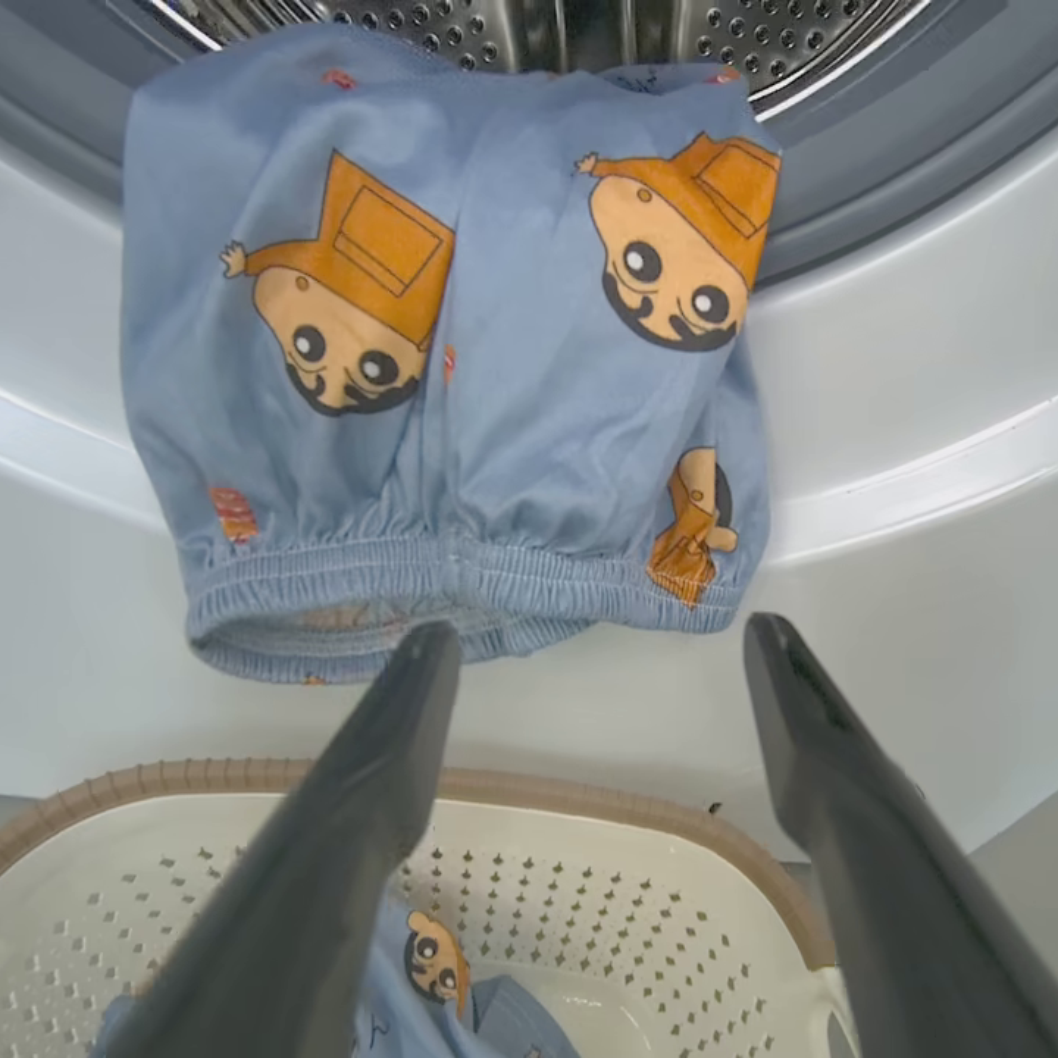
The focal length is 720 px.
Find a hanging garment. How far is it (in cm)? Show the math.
Position in the image: (504, 428)
Endpoints: (120, 347), (750, 367)
Size in pixels = sqrt((750 - 120)^2 + (367 - 347)^2) = 630 px
True size ≈ 14.7 cm
Depth = focal length * true size / size in pixels = 720 * 14.7 / 630 = 16.8 cm
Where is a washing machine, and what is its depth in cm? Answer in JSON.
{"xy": [1005, 369], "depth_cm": 18.7}
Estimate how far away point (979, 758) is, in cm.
31.1
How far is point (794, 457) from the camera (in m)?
0.207
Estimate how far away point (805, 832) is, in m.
0.078
